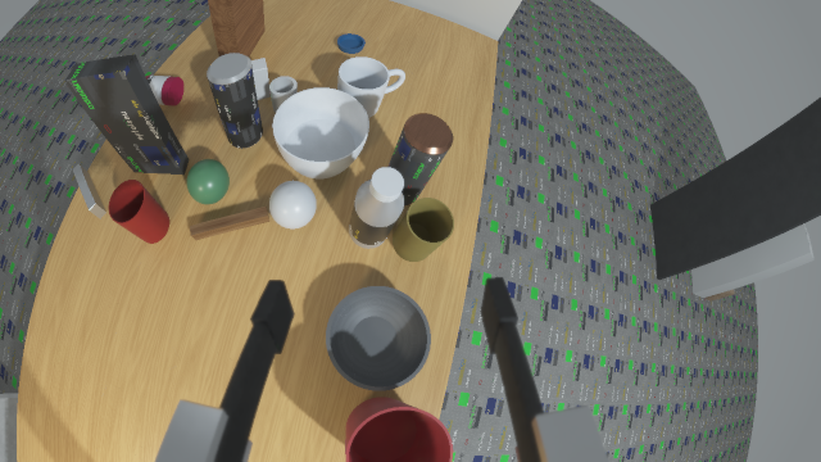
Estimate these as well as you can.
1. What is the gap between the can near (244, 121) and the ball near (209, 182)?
approx. 1.6 inches
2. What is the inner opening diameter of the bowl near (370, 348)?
approx. 4.1 inches
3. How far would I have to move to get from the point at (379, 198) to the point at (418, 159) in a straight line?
approx. 2.5 inches
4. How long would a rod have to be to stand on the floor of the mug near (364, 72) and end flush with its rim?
approx. 2.3 inches
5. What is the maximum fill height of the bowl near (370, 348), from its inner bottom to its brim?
approx. 1.4 inches
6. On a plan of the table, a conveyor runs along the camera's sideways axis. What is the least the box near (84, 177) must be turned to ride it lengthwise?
approx. 40°
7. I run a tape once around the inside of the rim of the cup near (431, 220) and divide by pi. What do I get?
approx. 2.0 inches
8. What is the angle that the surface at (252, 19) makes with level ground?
approx. 90°
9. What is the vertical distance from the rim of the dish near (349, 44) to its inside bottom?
approx. 0.4 inches
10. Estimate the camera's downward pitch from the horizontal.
approx. 65°
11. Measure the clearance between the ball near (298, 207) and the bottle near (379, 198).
approx. 1.7 inches
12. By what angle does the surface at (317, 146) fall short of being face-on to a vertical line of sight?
approx. 0°
